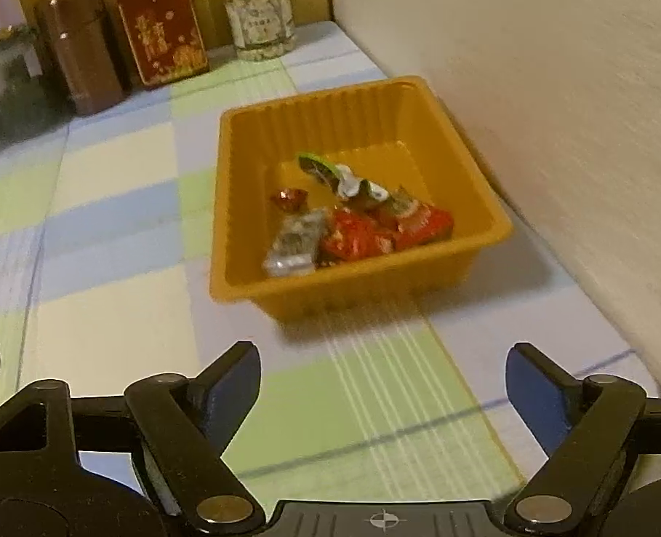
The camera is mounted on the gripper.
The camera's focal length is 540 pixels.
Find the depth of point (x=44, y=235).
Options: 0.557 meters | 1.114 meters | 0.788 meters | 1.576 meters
0.557 meters
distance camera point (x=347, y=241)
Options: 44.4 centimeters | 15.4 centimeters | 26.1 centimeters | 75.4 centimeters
44.4 centimeters
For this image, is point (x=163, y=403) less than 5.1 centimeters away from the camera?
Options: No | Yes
No
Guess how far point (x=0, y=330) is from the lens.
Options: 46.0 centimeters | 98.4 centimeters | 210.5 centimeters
46.0 centimeters
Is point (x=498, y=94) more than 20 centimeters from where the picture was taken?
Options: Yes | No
Yes
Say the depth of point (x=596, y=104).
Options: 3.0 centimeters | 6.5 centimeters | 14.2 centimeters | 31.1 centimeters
31.1 centimeters
